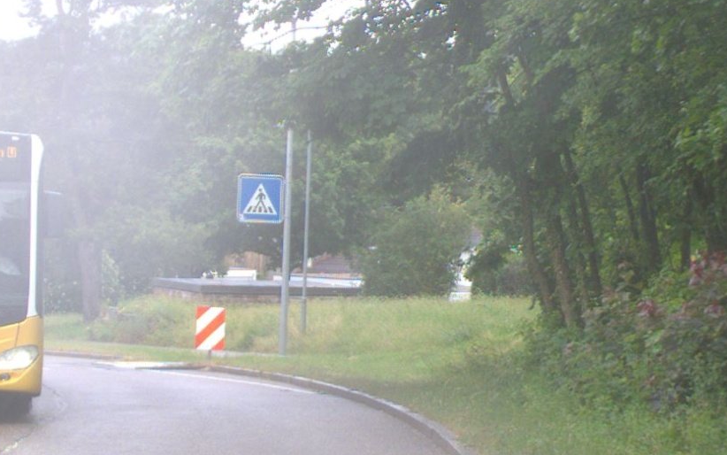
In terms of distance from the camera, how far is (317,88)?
3488 cm

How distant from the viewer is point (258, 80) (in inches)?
1535

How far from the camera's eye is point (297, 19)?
35313 millimetres

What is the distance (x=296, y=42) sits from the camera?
130ft
